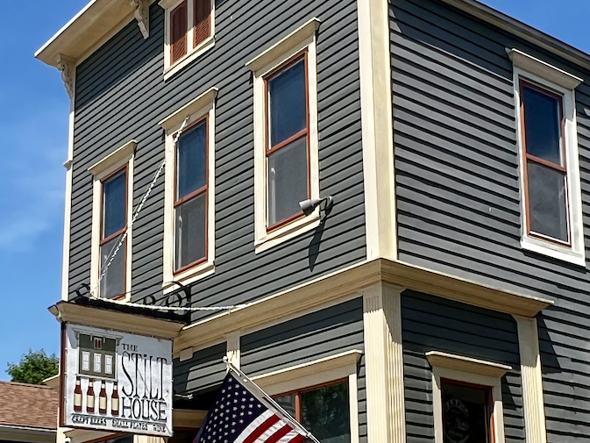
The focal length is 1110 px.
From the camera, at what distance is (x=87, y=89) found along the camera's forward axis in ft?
55.6

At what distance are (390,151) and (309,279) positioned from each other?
1.55m

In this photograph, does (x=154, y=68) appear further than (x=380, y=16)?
Yes

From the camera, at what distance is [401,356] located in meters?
10.6

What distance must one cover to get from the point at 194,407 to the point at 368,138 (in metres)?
4.18

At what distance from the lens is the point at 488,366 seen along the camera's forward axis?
1140 cm

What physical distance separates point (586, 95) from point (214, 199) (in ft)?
15.7

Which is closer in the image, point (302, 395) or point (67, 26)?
point (302, 395)

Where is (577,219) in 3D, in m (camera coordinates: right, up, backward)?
(3.31, 0.00, -13.35)

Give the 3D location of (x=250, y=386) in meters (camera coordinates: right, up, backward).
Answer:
(-0.43, -1.58, -10.51)

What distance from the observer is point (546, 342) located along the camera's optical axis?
12313mm

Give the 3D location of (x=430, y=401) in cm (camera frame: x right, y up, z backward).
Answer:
(132, -175, -1077)

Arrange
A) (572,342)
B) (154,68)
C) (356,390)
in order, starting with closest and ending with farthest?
(356,390), (572,342), (154,68)

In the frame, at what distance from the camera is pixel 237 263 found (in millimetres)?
12746

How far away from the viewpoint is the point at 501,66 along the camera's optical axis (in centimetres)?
1313

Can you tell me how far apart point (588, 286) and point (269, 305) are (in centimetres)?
391

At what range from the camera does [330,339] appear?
1115 centimetres

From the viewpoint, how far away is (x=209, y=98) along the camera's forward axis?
13.9 meters

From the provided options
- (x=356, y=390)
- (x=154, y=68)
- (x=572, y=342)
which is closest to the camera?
(x=356, y=390)

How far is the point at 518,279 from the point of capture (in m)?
12.3

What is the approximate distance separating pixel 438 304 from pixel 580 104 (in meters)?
4.12

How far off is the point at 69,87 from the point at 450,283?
331 inches
